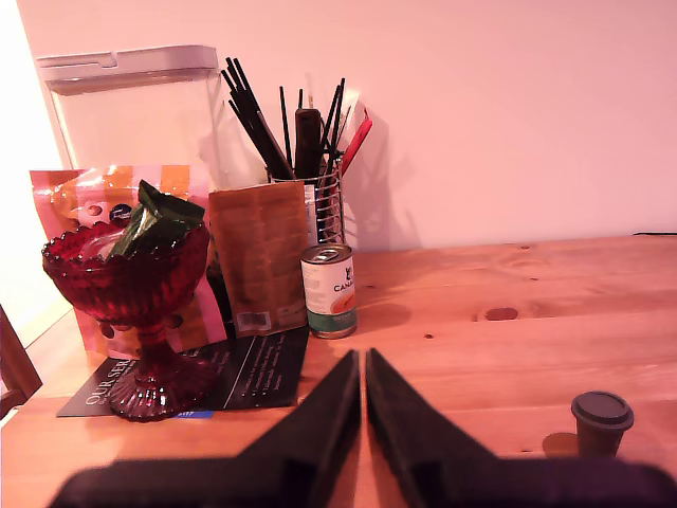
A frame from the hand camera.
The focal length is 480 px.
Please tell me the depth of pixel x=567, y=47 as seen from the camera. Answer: 64.9 cm
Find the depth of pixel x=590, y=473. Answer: 5.5 cm
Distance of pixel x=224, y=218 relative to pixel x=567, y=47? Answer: 51.6 cm
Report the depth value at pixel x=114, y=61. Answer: 53.0 cm
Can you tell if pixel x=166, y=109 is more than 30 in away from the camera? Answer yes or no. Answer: no
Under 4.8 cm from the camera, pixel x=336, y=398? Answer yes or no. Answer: no
